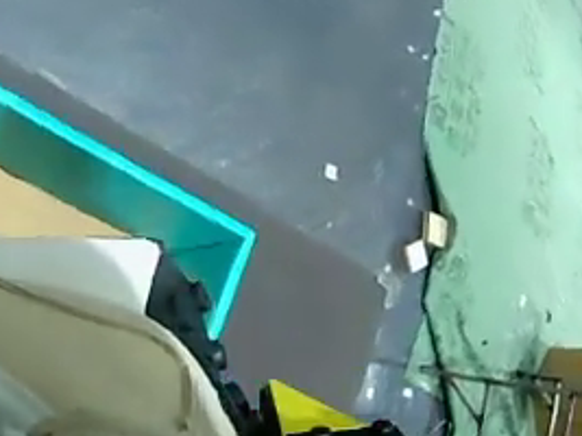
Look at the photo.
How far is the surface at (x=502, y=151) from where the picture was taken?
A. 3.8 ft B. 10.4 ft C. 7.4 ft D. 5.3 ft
C.
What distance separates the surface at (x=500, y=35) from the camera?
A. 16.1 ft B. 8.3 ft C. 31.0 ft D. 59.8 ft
B.
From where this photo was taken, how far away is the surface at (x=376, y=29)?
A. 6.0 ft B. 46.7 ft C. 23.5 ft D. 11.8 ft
A.
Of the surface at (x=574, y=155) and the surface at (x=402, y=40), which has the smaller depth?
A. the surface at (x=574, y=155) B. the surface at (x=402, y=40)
B.
